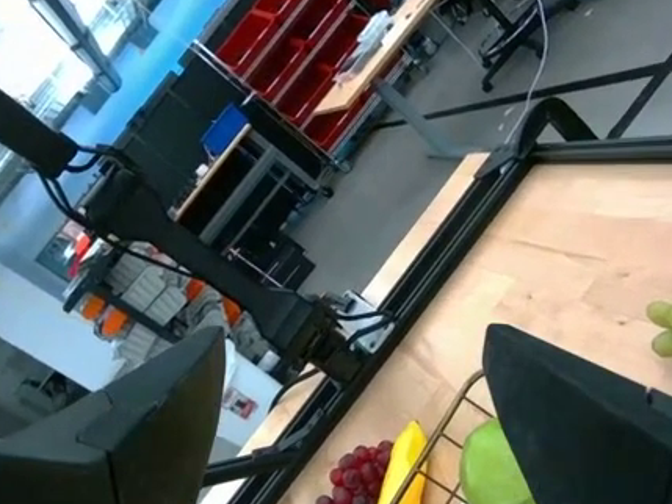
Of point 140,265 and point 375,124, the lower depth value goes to point 140,265.
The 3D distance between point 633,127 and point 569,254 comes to 170 centimeters.
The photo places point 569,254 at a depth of 53 centimeters.
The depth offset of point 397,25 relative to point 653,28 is 35 centimeters.
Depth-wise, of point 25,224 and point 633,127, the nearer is point 633,127.
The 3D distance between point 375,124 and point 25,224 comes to 350 centimeters.
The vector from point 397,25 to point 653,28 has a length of 112 centimeters.
